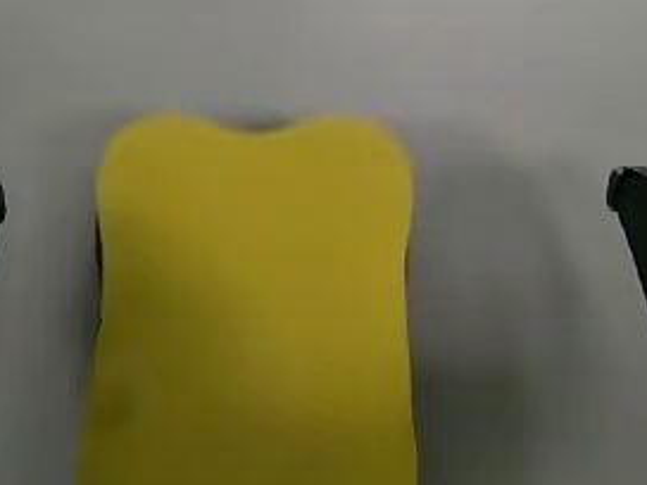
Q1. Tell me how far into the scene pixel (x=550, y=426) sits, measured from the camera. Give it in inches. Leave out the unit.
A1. 4

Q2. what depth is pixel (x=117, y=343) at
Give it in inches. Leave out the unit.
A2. 4

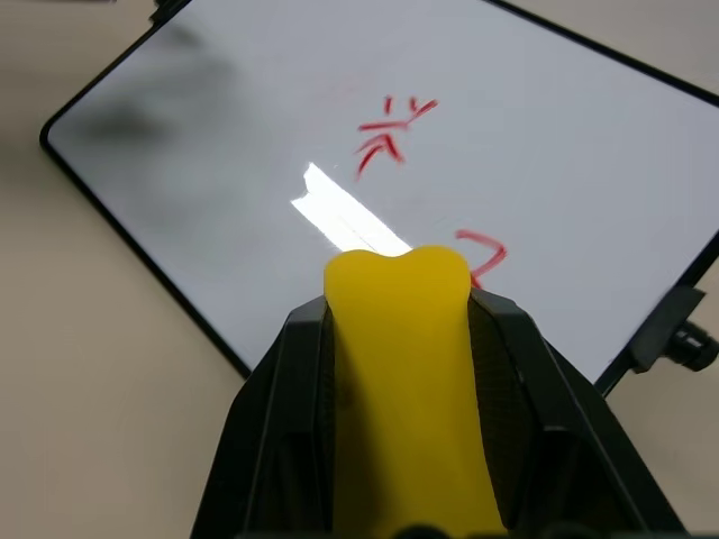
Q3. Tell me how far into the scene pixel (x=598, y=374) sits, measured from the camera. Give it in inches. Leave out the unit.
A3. 5

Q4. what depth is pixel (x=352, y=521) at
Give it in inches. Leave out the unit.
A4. 3

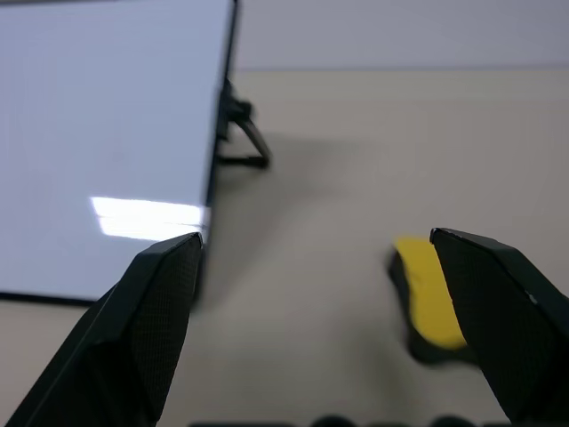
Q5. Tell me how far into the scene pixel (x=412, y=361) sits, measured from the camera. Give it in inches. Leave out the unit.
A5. 7

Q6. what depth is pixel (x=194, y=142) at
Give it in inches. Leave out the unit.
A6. 9

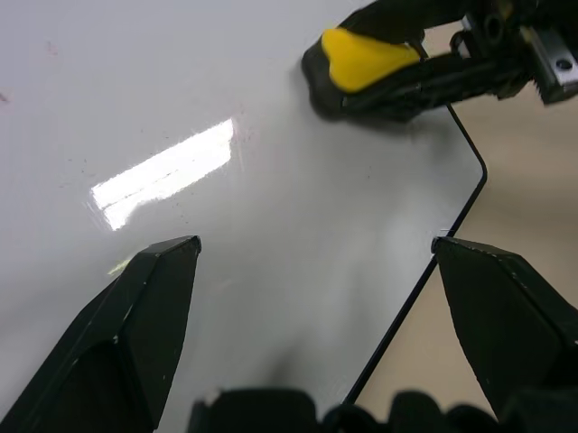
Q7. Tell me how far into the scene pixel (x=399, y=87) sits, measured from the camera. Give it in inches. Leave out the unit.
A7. 7

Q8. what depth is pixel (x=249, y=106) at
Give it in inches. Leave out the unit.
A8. 7

